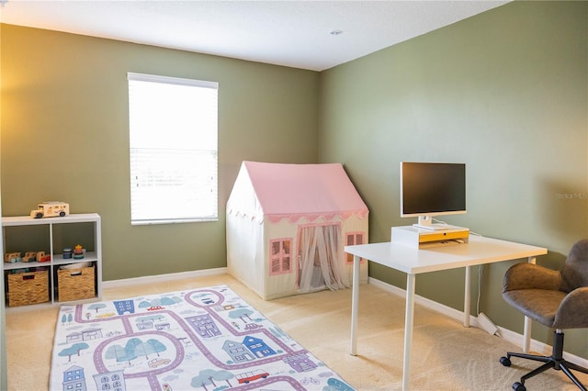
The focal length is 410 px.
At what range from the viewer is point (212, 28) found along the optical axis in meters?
3.70

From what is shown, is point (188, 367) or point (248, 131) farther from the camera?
point (248, 131)

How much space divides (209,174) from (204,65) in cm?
123

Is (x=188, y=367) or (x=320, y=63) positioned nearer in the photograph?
(x=188, y=367)

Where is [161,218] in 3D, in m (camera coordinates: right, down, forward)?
(-1.45, 0.26, 4.44)

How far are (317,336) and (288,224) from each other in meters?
1.18

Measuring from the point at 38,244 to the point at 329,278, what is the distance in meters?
2.85

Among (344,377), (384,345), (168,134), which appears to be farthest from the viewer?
(168,134)

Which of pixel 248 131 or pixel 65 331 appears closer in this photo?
pixel 65 331

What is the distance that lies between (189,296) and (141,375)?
148 cm

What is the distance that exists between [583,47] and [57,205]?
169 inches

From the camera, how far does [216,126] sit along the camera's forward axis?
4668 mm

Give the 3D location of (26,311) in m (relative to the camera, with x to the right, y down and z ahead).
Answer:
(-2.32, 1.01, 3.52)

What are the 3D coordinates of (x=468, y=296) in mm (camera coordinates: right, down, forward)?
(1408, 821, 3277)

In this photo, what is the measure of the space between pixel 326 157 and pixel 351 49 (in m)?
1.42

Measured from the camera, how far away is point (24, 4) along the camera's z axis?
10.5 ft

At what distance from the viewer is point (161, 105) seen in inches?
171

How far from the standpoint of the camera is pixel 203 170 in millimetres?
4617

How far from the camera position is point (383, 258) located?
2451mm

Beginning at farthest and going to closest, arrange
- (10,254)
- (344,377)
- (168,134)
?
(168,134)
(10,254)
(344,377)

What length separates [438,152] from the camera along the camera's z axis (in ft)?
12.0

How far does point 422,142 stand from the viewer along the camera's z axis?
3812 mm

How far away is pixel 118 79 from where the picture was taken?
4.14 meters
